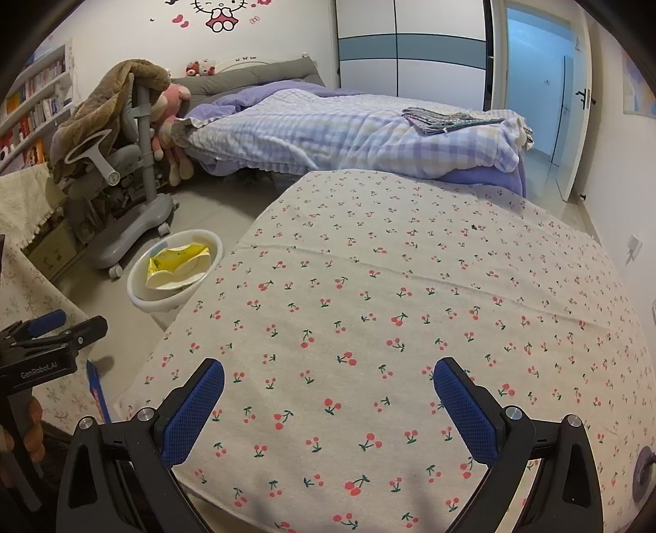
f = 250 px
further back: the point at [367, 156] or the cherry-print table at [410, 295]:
The point at [367, 156]
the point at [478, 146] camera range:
36.1 cm
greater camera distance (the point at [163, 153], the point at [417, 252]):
The point at [163, 153]
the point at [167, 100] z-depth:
97.4 cm
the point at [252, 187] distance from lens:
127.1 cm
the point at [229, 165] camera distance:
105.0 cm
